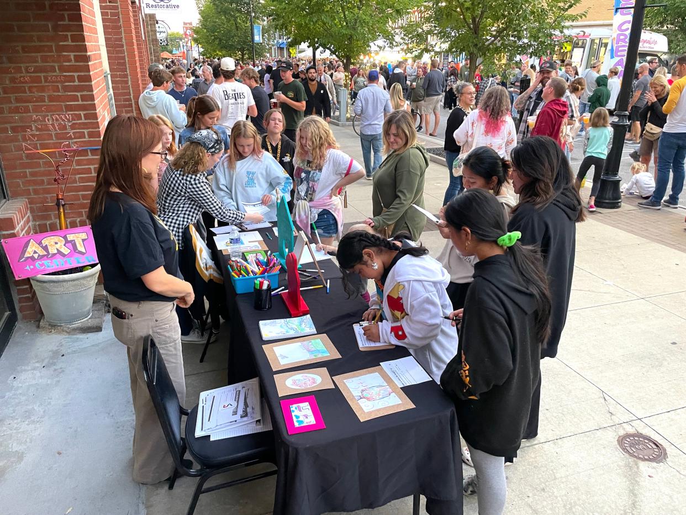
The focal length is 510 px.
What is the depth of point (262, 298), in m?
3.22
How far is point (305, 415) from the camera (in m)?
2.21
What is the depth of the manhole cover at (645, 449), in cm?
329.1
